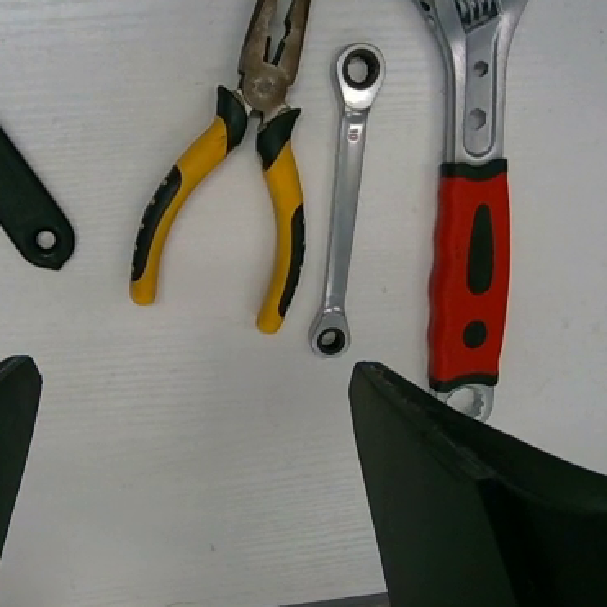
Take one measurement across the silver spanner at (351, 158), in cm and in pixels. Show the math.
Real size ≈ 13.6 cm
Endpoints: (333, 356), (363, 43)
Size in pixels = √((363 - 333)² + (356 - 43)²) = 314 px
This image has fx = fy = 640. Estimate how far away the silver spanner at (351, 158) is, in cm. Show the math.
Depth = focal length · real size / size in pixels = 640 · 13.6 / 314 = 27.7 cm
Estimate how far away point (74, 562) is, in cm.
31.5
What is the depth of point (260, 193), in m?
0.277
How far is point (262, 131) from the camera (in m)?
0.261
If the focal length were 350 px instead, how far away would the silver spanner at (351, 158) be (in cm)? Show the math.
Depth = focal length · real size / size in pixels = 350 · 13.6 / 314 = 15.2 cm
